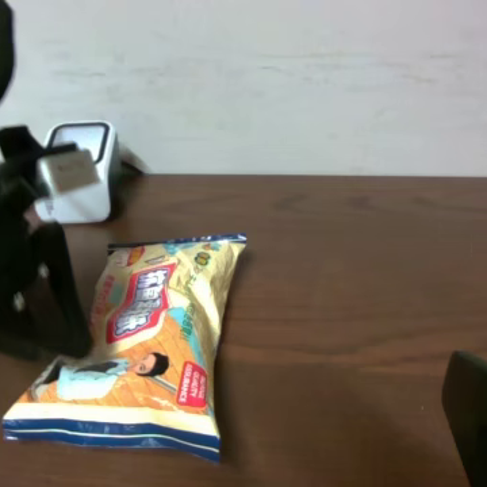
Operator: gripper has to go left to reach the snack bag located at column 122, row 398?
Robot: Yes.
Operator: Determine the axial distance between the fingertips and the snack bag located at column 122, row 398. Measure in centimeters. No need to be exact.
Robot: 12 centimeters.
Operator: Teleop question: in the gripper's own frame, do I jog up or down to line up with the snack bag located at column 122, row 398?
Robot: Down.
